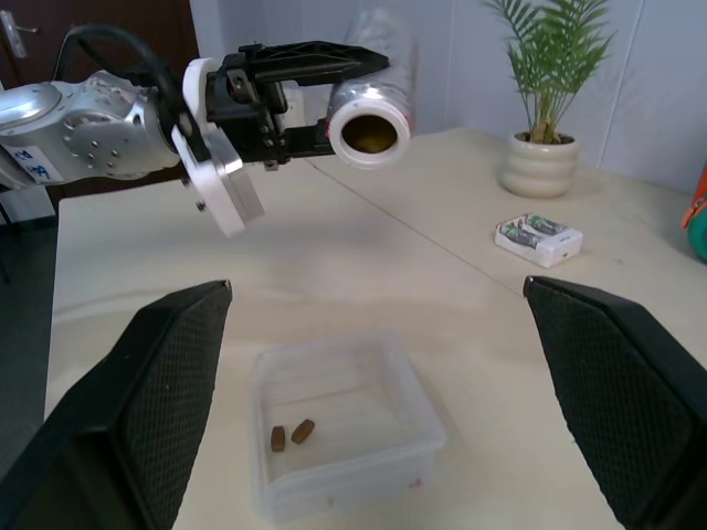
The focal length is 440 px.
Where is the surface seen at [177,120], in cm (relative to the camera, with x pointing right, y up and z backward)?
(-9.7, 8.0, -24.5)

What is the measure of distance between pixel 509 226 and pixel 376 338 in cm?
24.7

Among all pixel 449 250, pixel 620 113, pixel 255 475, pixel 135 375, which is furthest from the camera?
pixel 620 113

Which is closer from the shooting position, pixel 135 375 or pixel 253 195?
pixel 135 375

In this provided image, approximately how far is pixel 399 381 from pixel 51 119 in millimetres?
293

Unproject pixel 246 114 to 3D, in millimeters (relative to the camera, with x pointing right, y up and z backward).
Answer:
(-63, 91, -267)

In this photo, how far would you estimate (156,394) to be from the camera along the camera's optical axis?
0.064 m

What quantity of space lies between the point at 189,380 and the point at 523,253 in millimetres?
484

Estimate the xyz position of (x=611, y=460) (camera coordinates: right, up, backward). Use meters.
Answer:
(0.043, -0.032, -0.071)

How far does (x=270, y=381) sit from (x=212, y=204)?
151mm

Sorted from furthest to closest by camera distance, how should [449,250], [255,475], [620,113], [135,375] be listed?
1. [620,113]
2. [449,250]
3. [255,475]
4. [135,375]

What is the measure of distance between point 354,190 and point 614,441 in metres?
0.642

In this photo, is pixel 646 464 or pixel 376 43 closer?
pixel 646 464

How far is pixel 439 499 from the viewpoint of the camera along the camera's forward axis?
252 millimetres

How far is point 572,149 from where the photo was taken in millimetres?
626

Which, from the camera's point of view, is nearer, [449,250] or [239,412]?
[239,412]

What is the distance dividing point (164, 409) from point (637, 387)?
7.2 cm

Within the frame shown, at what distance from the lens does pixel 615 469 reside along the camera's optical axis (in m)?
0.070

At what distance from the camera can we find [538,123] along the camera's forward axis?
66.1cm

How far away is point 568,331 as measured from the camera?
8.5cm

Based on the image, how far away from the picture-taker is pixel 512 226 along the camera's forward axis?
0.524 metres

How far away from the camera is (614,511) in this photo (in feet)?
0.232

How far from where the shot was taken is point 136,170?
0.299m
